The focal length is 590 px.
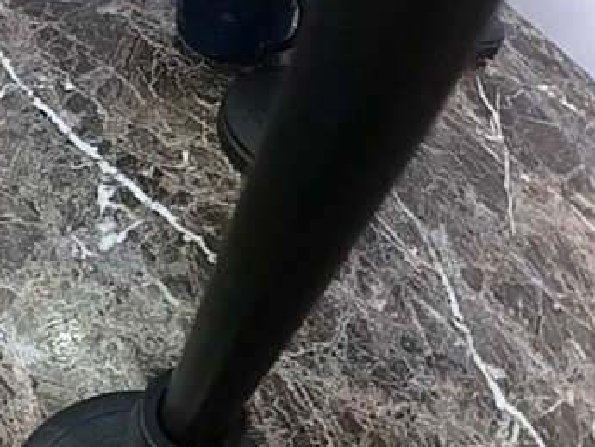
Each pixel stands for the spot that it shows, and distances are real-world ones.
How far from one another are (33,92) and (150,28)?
0.357 ft

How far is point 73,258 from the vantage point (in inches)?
10.83

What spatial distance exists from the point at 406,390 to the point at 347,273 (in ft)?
0.23

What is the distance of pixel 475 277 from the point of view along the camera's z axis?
1.106ft

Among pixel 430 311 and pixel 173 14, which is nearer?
pixel 430 311

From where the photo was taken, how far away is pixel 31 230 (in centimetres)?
27.8

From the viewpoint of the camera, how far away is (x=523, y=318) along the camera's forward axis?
0.33 metres

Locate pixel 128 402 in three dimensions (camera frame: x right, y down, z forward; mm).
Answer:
(-67, 73, 224)

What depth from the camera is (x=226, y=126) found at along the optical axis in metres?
0.34

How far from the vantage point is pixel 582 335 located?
1.090 ft

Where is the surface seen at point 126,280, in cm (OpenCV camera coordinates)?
(-8.2, 2.8, 27.6)

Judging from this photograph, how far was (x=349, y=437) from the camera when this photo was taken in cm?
25.7

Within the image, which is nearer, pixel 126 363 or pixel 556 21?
pixel 126 363

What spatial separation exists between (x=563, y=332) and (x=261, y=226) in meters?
0.33

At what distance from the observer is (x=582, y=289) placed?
35.7cm

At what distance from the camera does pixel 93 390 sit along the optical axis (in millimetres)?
237

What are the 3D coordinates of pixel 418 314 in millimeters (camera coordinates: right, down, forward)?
(65, 48, 310)

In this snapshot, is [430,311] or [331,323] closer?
[331,323]

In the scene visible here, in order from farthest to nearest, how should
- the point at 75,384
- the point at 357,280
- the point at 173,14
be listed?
1. the point at 173,14
2. the point at 357,280
3. the point at 75,384

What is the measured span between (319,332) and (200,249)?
73 millimetres

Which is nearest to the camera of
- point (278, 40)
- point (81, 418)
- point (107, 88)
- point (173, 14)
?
point (81, 418)

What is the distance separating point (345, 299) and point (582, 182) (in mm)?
246

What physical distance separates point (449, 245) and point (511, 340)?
2.67 inches
